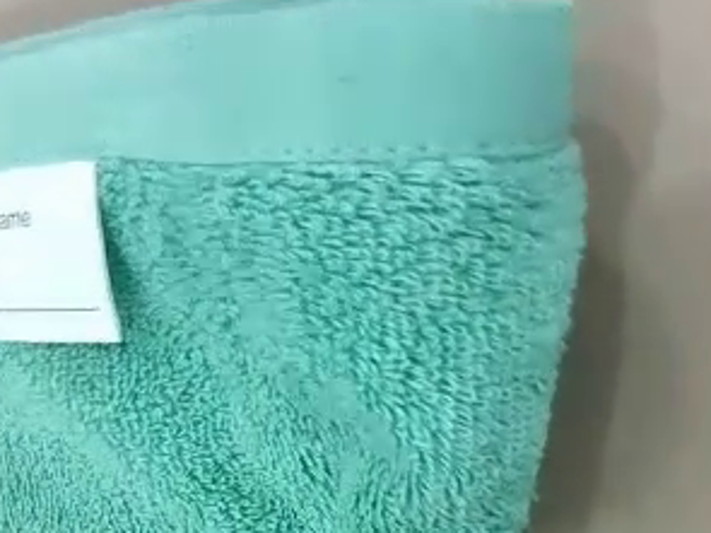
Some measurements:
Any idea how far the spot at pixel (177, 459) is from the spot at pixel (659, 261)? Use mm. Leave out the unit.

84

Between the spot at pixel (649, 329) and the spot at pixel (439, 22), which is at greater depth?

spot at pixel (649, 329)

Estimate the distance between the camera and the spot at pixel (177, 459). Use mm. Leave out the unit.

138

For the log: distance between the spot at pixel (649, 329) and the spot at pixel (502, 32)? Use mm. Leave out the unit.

57

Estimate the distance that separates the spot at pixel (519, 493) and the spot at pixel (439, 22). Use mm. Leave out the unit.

63

